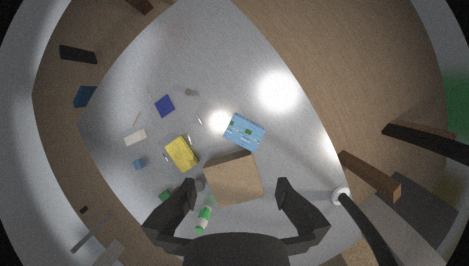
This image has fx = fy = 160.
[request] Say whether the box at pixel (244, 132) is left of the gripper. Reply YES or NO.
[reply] NO
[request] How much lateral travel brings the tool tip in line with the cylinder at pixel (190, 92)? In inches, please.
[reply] left: 5.3 inches
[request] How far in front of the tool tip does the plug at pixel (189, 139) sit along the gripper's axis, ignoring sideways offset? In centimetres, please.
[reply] about 34.6 centimetres
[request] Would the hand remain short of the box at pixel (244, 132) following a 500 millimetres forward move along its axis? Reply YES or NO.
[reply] NO
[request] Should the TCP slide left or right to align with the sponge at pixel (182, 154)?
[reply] left
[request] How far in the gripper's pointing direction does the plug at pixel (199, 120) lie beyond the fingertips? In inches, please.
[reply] about 14.2 inches
